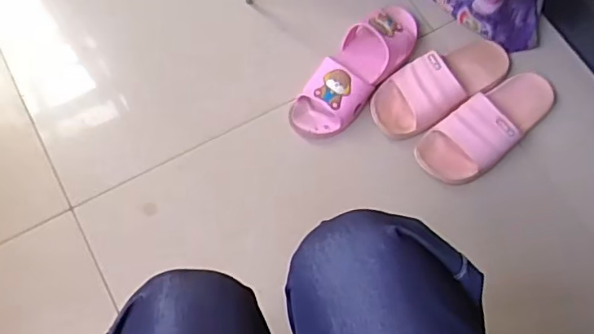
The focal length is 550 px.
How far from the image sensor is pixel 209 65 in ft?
2.769

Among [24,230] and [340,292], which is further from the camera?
[24,230]

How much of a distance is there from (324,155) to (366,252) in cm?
50.5

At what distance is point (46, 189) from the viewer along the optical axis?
0.792m

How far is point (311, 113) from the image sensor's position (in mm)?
815

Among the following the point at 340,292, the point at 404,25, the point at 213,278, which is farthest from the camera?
the point at 404,25

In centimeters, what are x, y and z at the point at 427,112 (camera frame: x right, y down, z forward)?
(18.8, -7.9, 79.0)

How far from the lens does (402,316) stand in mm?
313

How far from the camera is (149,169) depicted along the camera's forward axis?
807mm

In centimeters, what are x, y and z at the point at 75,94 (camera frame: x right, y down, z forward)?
(-33.0, -10.7, 83.4)

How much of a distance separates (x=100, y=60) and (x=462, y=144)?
1.831 ft

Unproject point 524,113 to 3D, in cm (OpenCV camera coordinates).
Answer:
(35.8, -8.4, 85.9)

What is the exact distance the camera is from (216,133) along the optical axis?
813mm

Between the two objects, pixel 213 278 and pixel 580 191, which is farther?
pixel 580 191

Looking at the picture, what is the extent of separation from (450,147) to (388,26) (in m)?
0.200

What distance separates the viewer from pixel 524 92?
33.86 inches

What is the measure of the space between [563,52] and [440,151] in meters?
0.274

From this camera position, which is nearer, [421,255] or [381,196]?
[421,255]

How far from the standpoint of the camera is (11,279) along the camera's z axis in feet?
2.481

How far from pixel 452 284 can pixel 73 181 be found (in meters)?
0.614

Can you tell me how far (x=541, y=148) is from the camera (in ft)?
2.960

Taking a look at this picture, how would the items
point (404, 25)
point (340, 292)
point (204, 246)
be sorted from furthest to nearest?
point (404, 25) → point (204, 246) → point (340, 292)

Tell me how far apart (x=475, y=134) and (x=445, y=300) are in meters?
0.493
